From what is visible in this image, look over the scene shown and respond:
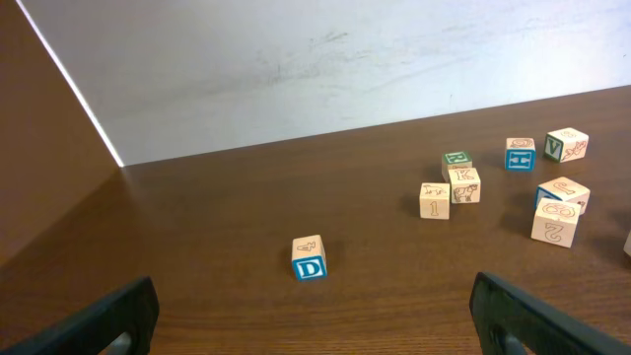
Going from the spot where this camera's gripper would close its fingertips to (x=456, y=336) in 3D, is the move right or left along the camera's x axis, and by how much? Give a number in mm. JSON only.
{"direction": "right", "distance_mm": 107}

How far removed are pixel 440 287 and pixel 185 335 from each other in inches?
9.28

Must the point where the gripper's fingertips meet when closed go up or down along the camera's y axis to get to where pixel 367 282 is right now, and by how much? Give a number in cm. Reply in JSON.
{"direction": "down", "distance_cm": 6.5}

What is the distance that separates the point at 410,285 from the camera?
289 mm

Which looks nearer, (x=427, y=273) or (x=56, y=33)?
(x=427, y=273)

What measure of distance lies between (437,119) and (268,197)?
1.096 feet

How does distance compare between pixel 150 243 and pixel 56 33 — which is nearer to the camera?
pixel 150 243

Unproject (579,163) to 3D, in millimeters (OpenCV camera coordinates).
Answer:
(319, -18, 385)

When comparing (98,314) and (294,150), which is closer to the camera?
(98,314)

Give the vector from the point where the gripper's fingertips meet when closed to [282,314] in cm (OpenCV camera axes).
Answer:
(-3.1, 9.1, 19.8)

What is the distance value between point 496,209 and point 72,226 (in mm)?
634

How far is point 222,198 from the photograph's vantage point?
0.50 metres

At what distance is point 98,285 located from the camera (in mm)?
384

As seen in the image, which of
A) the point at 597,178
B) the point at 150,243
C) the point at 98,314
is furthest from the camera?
the point at 150,243

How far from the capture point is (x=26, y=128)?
0.53 metres

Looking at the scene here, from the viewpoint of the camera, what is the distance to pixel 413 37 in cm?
52.8

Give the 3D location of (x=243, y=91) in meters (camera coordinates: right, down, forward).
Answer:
(-0.140, -0.164, 0.601)

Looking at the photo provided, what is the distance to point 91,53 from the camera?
594 mm

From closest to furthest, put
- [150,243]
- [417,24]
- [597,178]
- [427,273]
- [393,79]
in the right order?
1. [427,273]
2. [597,178]
3. [150,243]
4. [417,24]
5. [393,79]

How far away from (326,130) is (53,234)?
0.50 m

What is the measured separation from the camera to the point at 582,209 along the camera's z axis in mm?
303

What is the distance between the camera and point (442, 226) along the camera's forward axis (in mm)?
344

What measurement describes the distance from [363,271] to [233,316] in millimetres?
132

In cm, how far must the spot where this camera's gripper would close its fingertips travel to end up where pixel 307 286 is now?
23.1

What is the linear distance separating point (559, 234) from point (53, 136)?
2.504 feet

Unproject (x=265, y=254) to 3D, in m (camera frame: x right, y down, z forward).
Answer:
(-0.059, 0.088, 0.366)

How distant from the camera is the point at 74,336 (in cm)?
6.4
